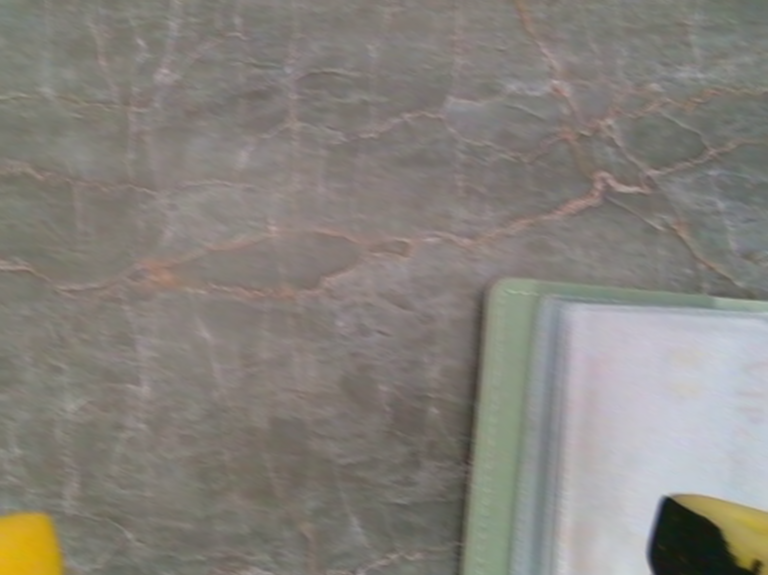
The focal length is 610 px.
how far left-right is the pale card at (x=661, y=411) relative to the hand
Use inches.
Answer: right 2.9 inches
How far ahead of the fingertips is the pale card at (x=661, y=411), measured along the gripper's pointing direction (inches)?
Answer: 2.0 inches
